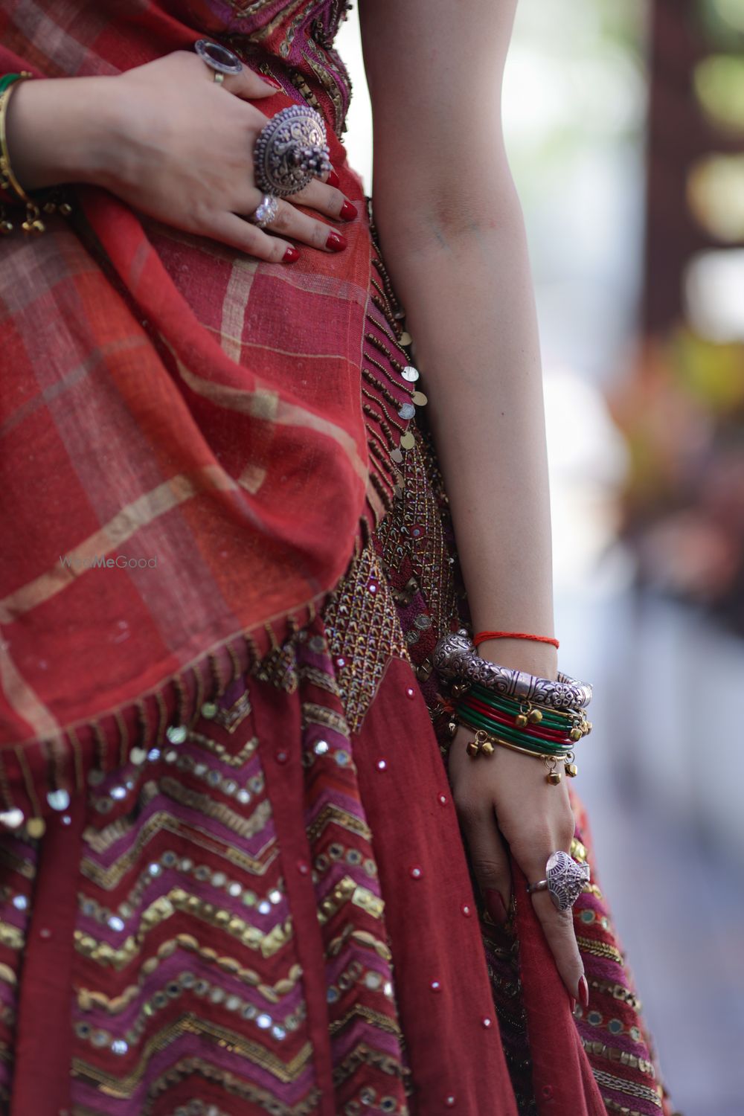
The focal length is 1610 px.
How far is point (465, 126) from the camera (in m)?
0.90
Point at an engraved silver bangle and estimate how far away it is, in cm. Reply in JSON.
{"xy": [503, 678], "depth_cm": 86.8}
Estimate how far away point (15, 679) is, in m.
0.73
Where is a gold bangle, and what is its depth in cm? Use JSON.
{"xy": [547, 758], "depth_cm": 86.8}
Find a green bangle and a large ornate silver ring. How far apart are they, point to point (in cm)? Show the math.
Green bangle: at (510, 730), depth: about 86.7 cm
Large ornate silver ring: at (290, 151), depth: about 82.9 cm
Gap across the image: about 32.4 cm
Depth gap = 86.7 - 82.9 = 3.8 cm
Distance = sqrt(gap across the image^2 + depth gap^2) = sqrt(32.4^2 + 3.8^2) = 32.6 cm
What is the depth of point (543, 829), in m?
0.86
